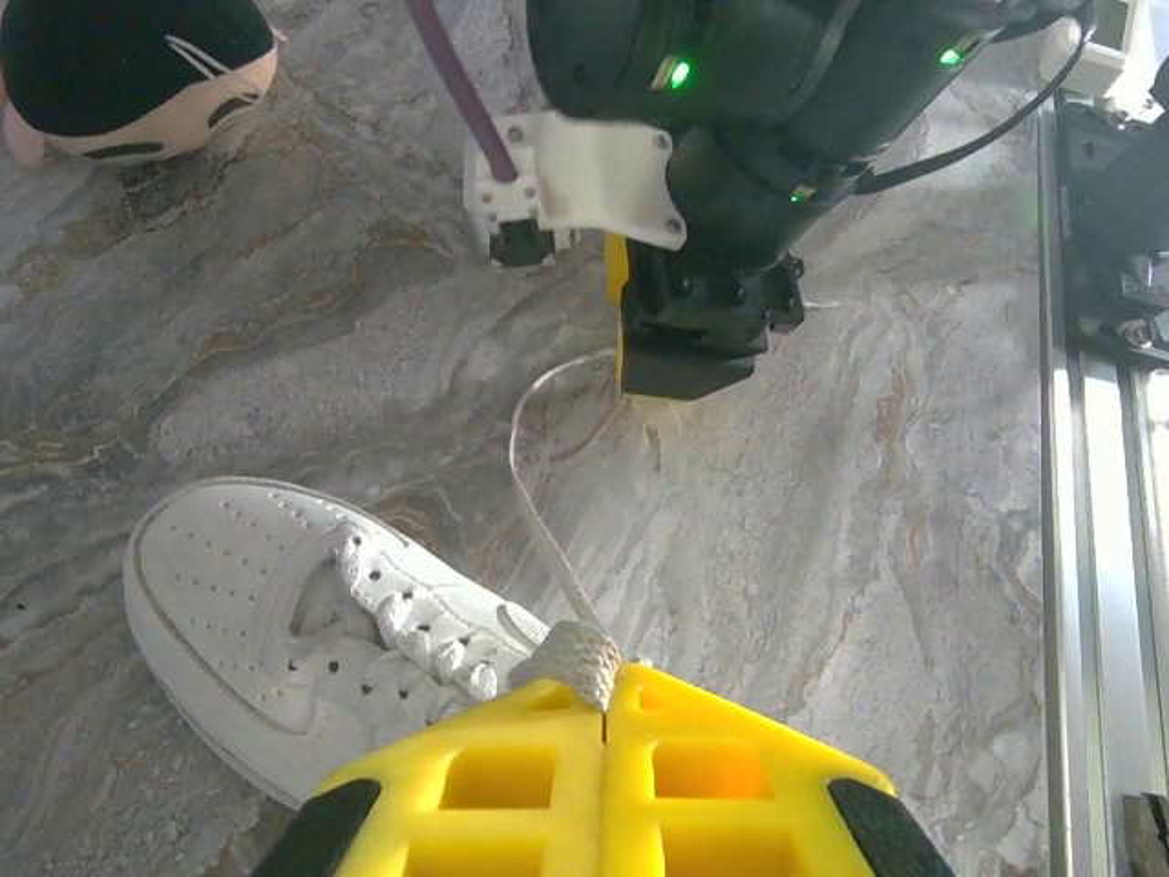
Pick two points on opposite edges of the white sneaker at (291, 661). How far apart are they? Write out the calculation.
True size ≈ 9.7 cm
Opposite edges: (229, 763), (378, 520)
Apparent size = √((378 − 229)² + (763 − 520)²) = 285 px
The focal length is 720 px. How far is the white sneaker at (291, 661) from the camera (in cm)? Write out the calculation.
Distance = focal length × true size ÷ apparent size = 720 × 9.7 ÷ 285 = 24.5 cm
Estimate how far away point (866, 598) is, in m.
0.325
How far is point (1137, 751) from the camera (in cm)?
31.2
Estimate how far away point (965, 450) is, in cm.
36.5
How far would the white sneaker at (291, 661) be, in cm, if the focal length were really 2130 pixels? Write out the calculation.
Distance = focal length × true size ÷ apparent size = 2130 × 9.7 ÷ 285 = 72.5 cm
